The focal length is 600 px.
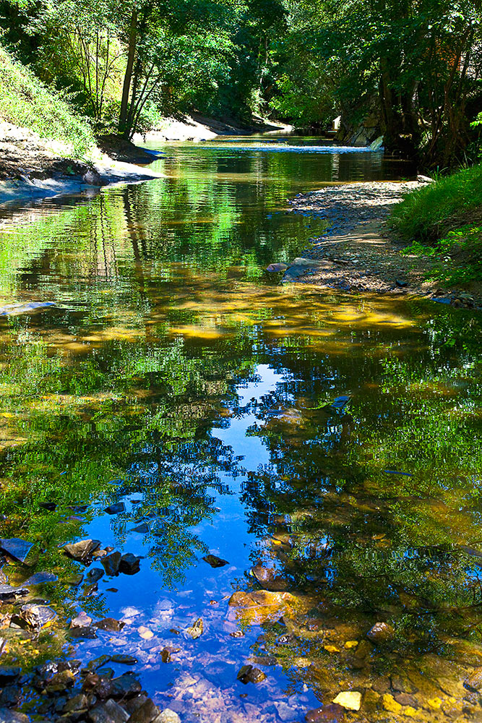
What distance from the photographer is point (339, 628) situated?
2.03 metres

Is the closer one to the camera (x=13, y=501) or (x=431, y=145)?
(x=13, y=501)

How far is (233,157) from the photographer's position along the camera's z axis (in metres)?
26.0

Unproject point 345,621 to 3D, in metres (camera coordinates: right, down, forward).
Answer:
(0.36, 0.90, 2.06)

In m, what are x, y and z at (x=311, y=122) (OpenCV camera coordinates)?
(6.19, -20.88, 52.06)

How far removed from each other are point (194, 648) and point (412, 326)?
12.9ft

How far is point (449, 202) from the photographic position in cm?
791

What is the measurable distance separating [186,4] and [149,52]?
93.9 inches

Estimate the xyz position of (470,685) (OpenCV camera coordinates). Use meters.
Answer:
(0.70, 0.99, 1.82)

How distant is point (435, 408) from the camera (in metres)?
3.65

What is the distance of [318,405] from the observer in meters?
3.74

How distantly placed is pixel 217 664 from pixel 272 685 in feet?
0.60

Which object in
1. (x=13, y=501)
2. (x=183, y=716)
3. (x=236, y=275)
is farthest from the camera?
(x=236, y=275)

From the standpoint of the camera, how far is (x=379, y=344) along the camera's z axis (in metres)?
4.82

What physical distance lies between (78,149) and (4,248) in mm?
9354

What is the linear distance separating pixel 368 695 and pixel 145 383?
2.58m

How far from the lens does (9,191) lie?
14.0 m

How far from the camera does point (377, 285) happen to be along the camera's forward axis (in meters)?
6.68

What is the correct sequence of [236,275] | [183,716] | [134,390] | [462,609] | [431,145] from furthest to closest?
[431,145] > [236,275] > [134,390] > [462,609] > [183,716]

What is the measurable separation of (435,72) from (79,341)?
13.9m

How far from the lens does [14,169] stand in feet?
47.2

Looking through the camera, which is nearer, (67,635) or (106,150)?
(67,635)

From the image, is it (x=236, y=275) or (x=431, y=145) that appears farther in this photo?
(x=431, y=145)
